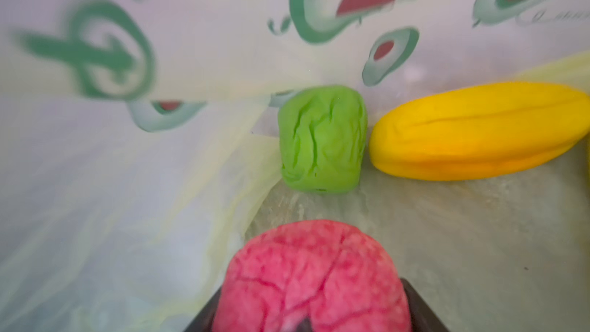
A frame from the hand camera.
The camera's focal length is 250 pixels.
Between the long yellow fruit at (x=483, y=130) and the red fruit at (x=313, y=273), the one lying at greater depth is the long yellow fruit.
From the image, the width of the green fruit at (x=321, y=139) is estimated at 6.5 centimetres.
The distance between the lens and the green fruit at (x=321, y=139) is 16.6 centimetres.
